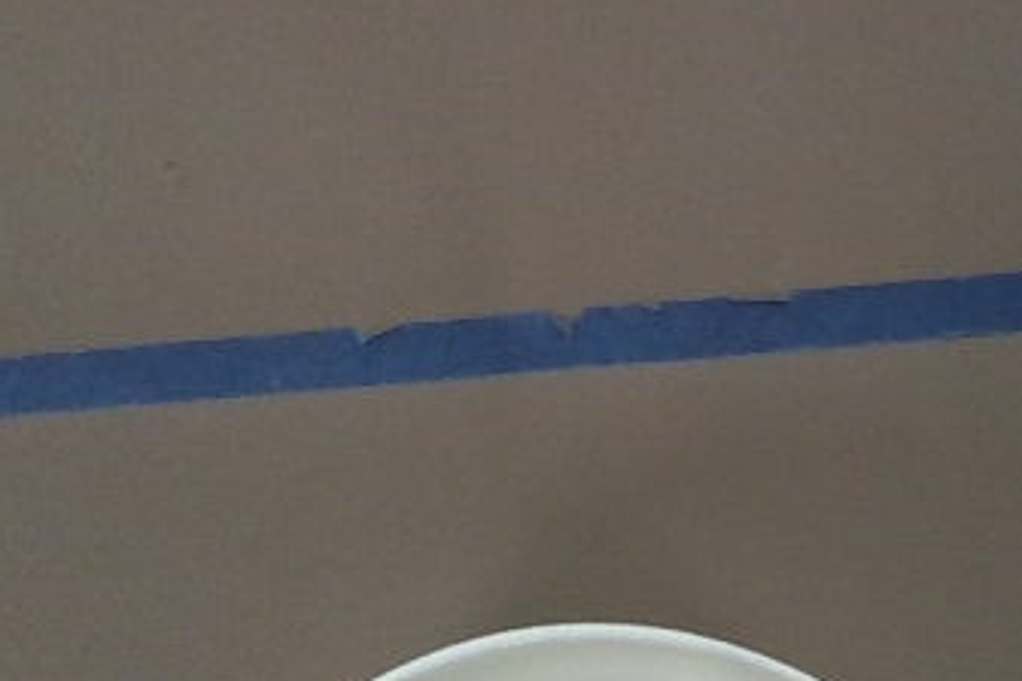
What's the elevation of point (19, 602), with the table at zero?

Its height is 0.0 inches.

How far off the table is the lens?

It's 8.8 inches up.

